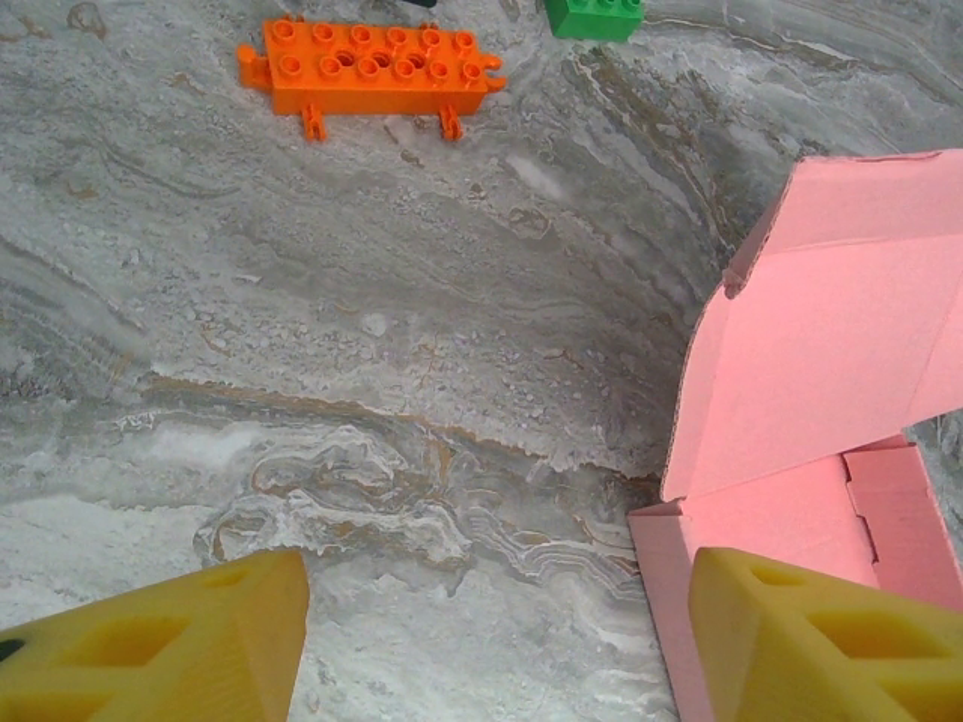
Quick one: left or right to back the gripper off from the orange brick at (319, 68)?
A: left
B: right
B
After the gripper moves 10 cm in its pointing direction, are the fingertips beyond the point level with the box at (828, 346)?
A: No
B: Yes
A
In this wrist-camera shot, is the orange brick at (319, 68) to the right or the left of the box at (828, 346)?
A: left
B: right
A
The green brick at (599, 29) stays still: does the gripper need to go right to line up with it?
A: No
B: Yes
B
